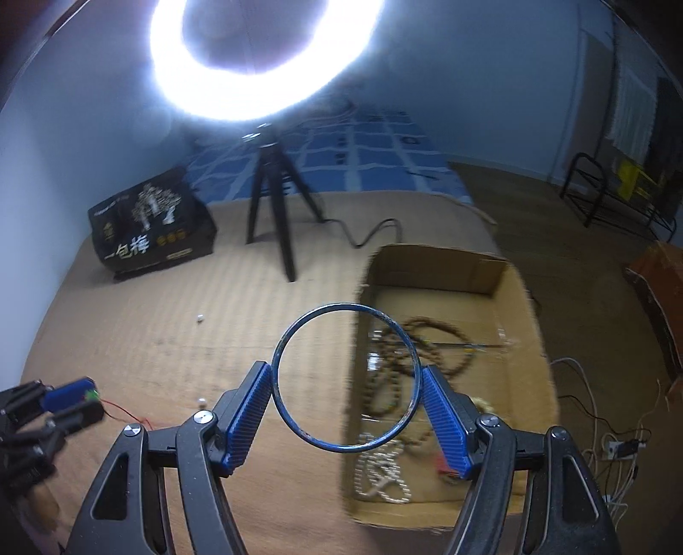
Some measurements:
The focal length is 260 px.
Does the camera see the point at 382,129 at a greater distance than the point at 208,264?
Yep

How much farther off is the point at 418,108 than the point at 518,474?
The point at 418,108 is farther from the camera than the point at 518,474 by 1013 millimetres.

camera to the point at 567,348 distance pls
The range from the camera to the point at 567,348 is 581 millimetres.

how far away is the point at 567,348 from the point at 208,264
The Euclidean distance from the point at 208,264 to the point at 567,348 measures 953 millimetres.

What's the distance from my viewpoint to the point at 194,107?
The range from the camera to the point at 194,107 is 205 millimetres.

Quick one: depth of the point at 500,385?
The range from the camera to the point at 500,385 is 229 millimetres.

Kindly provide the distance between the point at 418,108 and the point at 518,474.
The real-world distance between the point at 418,108 and the point at 518,474 is approximately 1623 millimetres.

